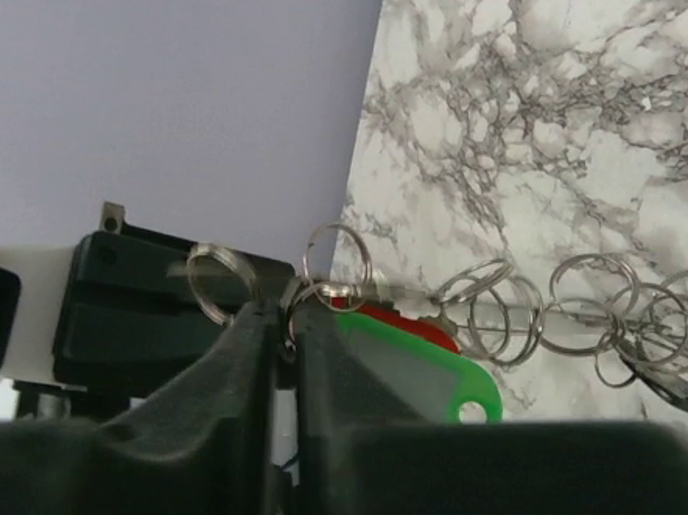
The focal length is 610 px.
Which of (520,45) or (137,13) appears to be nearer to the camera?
(520,45)

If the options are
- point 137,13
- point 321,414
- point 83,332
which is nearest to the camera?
point 321,414

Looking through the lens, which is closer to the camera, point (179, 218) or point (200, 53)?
point (200, 53)

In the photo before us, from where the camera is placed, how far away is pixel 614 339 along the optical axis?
1.109 ft

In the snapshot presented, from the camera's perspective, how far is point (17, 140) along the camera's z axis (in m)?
0.723

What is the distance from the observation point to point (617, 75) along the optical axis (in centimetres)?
36.6

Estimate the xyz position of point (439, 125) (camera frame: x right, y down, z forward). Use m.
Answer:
(0.089, -0.124, 0.573)

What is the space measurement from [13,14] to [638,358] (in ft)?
2.374

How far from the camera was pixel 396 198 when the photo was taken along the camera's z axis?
2.142 ft

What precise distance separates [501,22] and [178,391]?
1.552 ft

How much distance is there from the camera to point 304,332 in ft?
0.383

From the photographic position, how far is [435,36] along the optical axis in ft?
1.951

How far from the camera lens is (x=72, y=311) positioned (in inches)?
9.11

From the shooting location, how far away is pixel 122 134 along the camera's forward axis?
756mm

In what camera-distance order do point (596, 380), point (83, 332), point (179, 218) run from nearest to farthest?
1. point (83, 332)
2. point (596, 380)
3. point (179, 218)

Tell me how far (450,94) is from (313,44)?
29.6 centimetres

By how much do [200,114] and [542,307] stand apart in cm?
53.5

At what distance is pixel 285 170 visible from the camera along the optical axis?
83.2cm

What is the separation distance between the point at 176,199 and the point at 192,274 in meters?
0.596

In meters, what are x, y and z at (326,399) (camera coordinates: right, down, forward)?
(-0.003, 0.019, 0.085)

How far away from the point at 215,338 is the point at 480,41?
38.6cm

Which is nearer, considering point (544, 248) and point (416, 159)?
point (544, 248)

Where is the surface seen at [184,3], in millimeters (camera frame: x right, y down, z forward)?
(-196, -311, 726)
